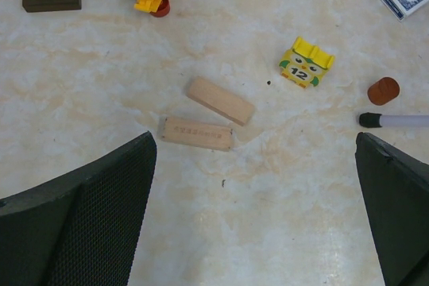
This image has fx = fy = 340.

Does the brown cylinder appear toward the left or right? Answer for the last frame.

Right.

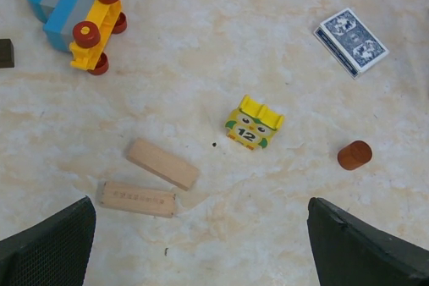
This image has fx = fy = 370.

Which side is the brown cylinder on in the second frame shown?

Right.

